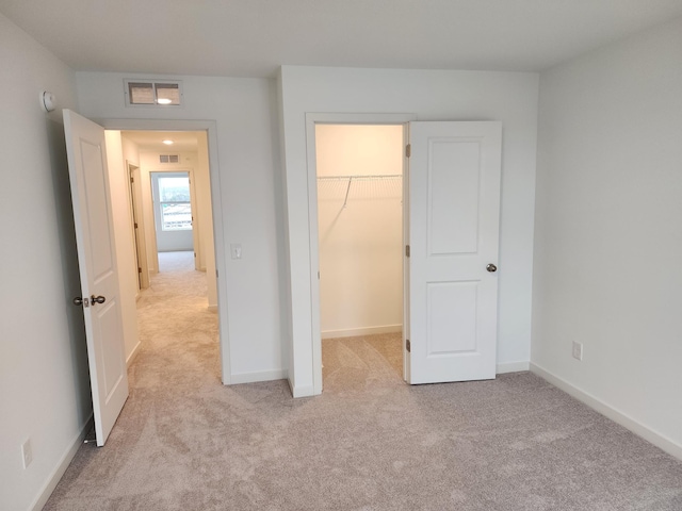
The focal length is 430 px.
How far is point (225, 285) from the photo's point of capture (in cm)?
329

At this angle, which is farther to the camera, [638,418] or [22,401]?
[638,418]

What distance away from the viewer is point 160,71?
295 centimetres

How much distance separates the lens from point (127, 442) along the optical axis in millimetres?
2615

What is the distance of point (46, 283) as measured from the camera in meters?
2.27

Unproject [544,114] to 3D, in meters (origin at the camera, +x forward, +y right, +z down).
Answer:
(3.24, 1.53, -1.06)

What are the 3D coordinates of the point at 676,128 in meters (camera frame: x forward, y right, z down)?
(2.27, 1.77, -0.67)

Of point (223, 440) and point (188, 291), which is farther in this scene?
point (188, 291)

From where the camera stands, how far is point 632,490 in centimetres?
210

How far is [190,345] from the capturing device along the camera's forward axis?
436 cm

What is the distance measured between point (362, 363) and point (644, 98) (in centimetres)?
274

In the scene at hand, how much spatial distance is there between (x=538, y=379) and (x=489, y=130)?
6.44ft

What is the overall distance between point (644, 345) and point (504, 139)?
1.69 m

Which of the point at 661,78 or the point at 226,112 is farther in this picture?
the point at 226,112

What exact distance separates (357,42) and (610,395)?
2.72 m

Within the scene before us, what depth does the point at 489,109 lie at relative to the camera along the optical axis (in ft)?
10.6

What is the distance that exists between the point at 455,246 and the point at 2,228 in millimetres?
2684

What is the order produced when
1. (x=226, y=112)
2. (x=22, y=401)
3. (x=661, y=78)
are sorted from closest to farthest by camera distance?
1. (x=22, y=401)
2. (x=661, y=78)
3. (x=226, y=112)

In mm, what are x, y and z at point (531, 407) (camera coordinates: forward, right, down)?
(2938, 1301, 1039)

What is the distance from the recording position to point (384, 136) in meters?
4.31

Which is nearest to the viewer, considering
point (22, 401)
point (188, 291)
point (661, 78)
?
point (22, 401)

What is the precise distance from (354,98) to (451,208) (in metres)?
1.05

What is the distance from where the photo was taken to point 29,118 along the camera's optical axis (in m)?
2.18
